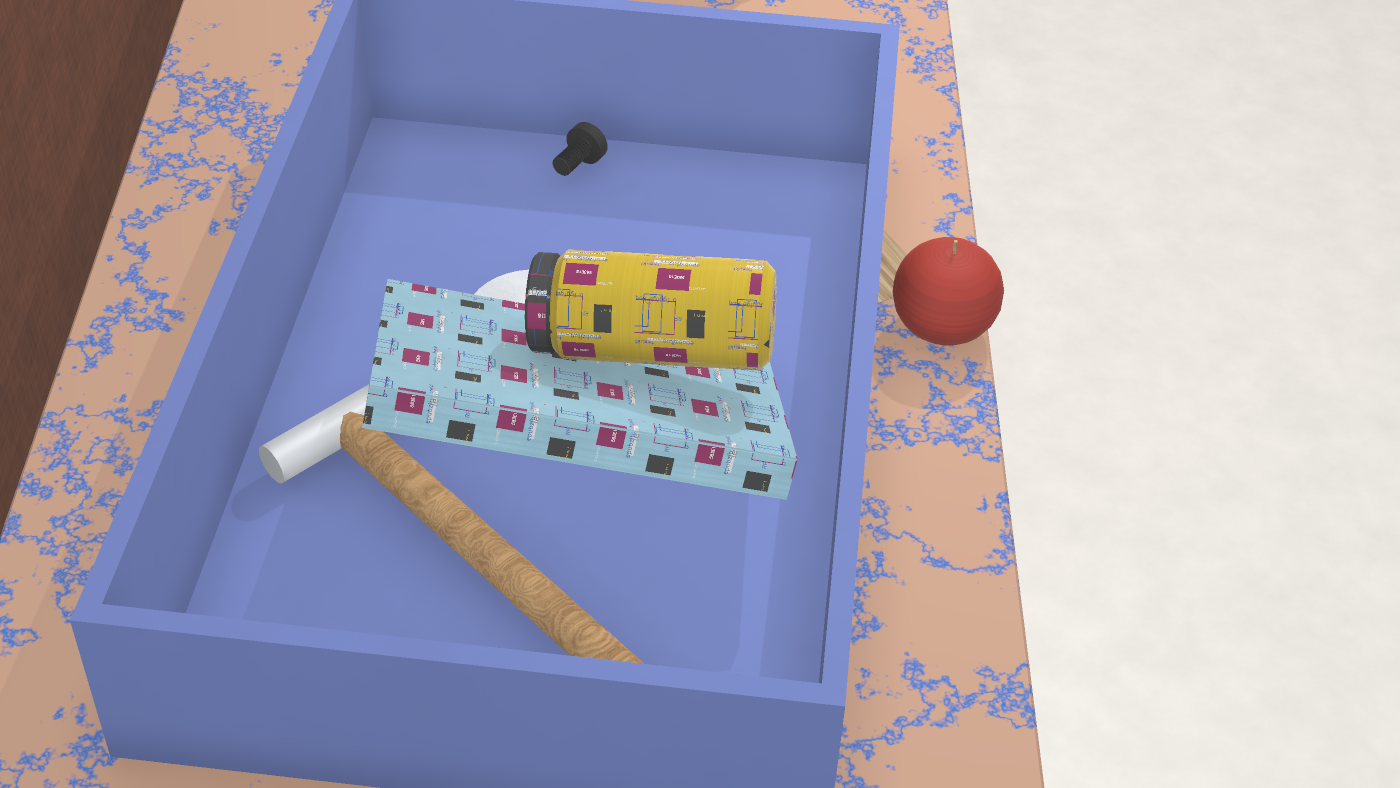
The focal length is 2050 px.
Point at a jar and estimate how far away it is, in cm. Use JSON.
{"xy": [652, 309], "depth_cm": 120.7}
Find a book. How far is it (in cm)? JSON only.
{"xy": [569, 404], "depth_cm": 119.3}
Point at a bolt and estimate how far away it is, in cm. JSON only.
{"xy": [581, 148], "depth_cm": 150.1}
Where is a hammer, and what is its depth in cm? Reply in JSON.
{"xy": [442, 521], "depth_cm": 123.4}
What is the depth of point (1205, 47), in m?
2.93
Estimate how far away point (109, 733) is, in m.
1.12
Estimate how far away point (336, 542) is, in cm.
125.3
